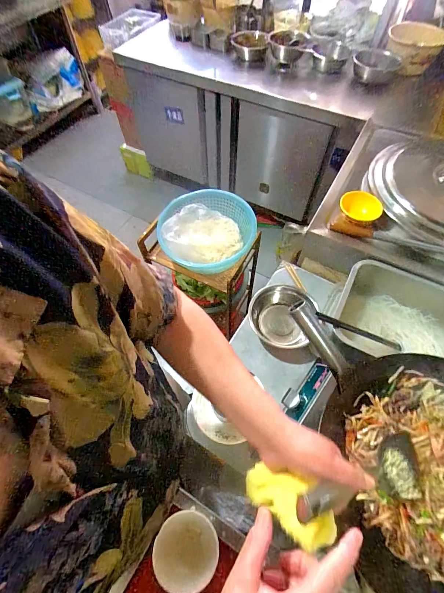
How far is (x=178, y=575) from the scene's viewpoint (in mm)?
490

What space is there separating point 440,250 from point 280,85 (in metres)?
1.22

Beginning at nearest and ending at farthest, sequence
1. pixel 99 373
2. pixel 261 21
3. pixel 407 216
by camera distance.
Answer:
1. pixel 99 373
2. pixel 407 216
3. pixel 261 21

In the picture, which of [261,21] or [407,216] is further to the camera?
[261,21]

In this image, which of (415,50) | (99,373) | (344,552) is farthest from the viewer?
(415,50)

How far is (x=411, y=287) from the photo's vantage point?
77.2cm

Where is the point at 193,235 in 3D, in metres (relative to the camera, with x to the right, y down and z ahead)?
(-0.095, -0.202, 0.957)

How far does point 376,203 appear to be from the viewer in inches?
31.87

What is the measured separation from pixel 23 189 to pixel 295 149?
4.857ft

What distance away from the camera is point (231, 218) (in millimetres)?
1029

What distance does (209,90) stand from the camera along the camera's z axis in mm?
1381

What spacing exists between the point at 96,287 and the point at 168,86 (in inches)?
61.35

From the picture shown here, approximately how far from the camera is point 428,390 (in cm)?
54.0

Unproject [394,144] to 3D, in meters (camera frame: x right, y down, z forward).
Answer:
(0.554, -0.487, 0.928)

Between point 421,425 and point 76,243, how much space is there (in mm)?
641

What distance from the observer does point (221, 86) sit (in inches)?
51.68

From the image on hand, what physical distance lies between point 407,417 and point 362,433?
98mm

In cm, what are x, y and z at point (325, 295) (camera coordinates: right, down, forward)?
(33.0, -0.2, 92.1)

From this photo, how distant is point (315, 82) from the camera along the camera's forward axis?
1432mm

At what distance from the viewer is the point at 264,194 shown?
1798 mm

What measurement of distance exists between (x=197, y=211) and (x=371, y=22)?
1361 mm

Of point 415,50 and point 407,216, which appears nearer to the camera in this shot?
point 407,216
